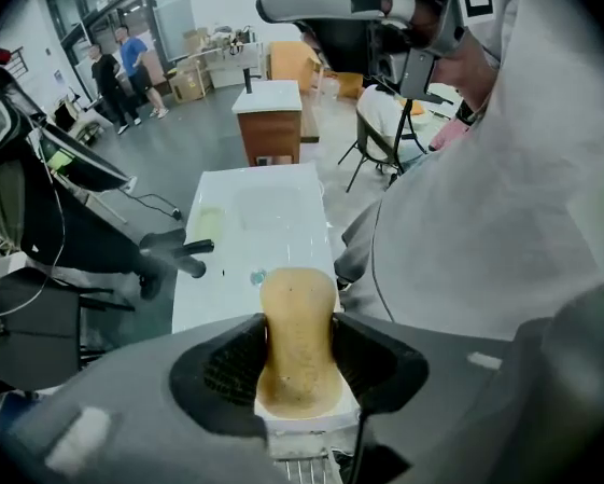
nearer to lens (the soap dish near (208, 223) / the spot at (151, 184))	the soap dish near (208, 223)
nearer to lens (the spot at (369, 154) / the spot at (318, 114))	the spot at (369, 154)
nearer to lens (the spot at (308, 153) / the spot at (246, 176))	the spot at (246, 176)
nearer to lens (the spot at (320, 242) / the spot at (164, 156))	the spot at (320, 242)
